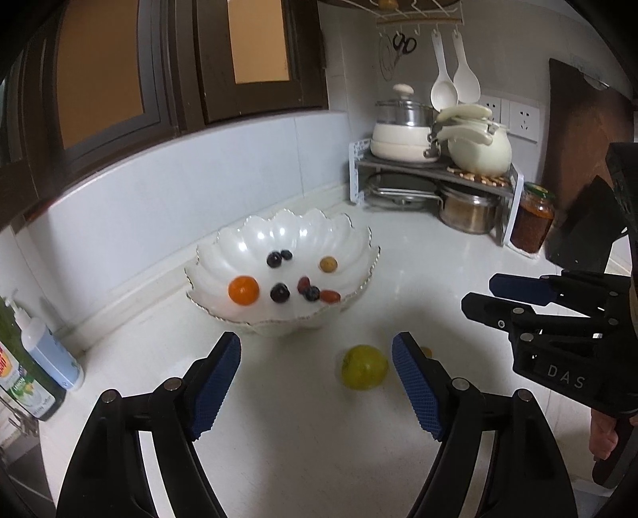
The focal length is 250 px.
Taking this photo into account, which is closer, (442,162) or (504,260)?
(504,260)

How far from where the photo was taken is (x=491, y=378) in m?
0.211

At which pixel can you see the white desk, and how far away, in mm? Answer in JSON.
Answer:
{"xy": [304, 434], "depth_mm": 199}

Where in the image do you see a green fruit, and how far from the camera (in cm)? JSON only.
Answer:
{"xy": [364, 367], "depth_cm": 21.4}

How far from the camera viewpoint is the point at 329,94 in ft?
1.779

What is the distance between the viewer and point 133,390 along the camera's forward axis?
22.9cm

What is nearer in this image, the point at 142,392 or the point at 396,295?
the point at 142,392

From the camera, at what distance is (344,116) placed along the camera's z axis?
1.772 feet

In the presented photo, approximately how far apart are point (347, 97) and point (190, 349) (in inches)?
25.61

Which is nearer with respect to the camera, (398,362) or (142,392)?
(398,362)

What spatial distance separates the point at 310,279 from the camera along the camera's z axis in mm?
378

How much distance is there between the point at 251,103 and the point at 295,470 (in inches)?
23.94

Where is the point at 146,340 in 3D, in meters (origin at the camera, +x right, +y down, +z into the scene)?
(-0.262, 0.108, 0.303)

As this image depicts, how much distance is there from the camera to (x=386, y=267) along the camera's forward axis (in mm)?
399

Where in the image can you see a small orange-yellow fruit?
[426, 351]

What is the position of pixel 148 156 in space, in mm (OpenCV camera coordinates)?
(-259, -176, 285)

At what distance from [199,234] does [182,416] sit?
1.331ft

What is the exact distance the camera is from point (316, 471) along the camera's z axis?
0.167m

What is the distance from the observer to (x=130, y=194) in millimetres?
288

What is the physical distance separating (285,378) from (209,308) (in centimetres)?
12.9

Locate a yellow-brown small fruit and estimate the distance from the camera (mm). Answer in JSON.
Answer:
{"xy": [327, 264], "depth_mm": 376}
